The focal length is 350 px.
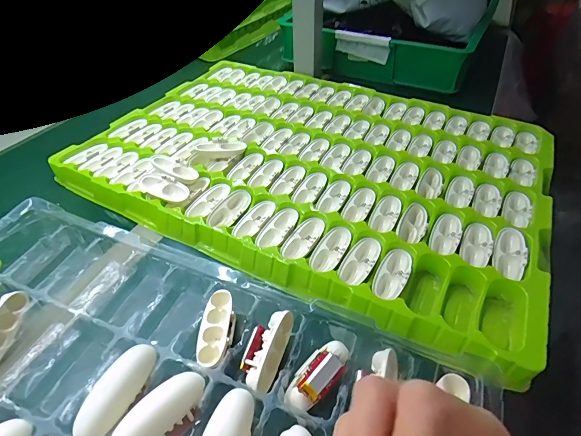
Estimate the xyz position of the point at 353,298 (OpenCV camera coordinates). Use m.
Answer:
(0.054, 0.069, 0.301)

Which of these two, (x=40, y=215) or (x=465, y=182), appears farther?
(x=465, y=182)

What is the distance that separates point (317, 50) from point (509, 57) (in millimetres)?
661

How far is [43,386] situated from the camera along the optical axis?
27.5cm

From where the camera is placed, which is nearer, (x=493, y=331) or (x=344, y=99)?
(x=493, y=331)

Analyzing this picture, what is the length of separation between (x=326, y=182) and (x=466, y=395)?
10.23 inches

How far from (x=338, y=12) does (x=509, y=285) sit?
2.140 feet

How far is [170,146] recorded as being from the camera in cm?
49.6

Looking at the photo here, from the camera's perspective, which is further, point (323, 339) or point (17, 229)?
point (17, 229)

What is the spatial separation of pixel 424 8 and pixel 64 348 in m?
0.731

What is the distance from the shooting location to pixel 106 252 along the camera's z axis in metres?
0.357

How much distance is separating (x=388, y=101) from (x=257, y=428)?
513mm

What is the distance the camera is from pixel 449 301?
0.324m

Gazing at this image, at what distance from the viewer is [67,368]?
11.36 inches

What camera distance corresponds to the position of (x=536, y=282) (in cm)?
30.8

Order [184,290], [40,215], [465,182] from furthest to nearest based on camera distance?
[465,182]
[40,215]
[184,290]

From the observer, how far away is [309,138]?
498 mm

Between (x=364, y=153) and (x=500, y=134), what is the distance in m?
0.209

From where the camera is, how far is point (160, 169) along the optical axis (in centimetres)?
42.8

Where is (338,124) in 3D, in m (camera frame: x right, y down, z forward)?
(0.074, -0.143, 0.532)

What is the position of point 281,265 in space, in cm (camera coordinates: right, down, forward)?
(-0.9, 4.5, 32.7)

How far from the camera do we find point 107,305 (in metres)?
0.319

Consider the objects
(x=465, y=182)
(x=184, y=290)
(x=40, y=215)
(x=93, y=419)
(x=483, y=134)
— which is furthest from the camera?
(x=483, y=134)
